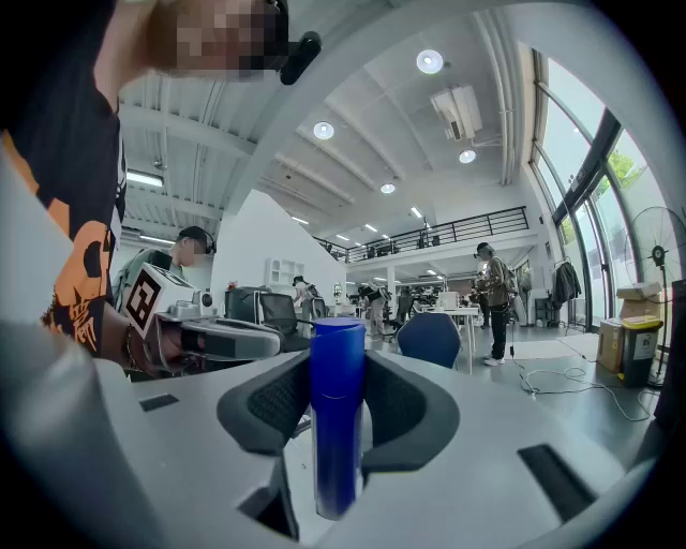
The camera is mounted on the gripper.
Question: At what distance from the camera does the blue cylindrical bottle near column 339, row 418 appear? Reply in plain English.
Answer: Relative to the camera, the blue cylindrical bottle near column 339, row 418 sits at a depth of 0.08 m.

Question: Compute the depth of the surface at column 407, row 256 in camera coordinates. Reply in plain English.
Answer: In this image, the depth of the surface at column 407, row 256 is roughly 5.56 m.

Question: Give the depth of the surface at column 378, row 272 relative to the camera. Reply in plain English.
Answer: Looking through the camera, the surface at column 378, row 272 is about 6.40 m away.

